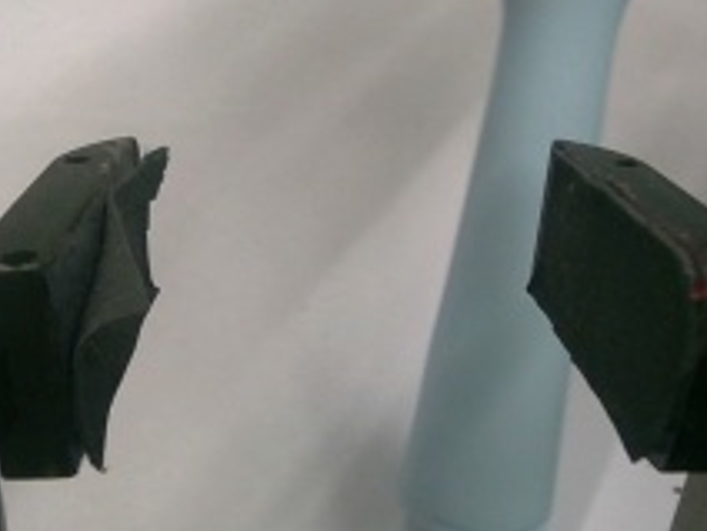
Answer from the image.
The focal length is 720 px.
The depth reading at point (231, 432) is 164mm.
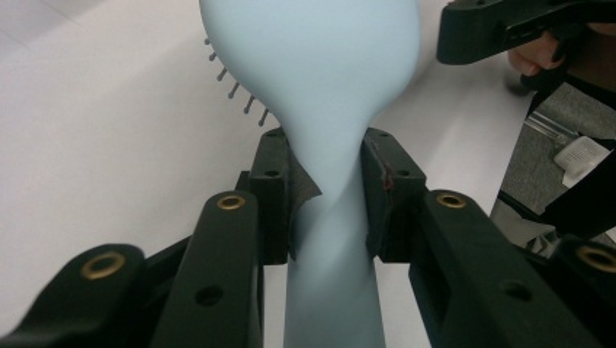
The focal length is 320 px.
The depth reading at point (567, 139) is 1060mm.
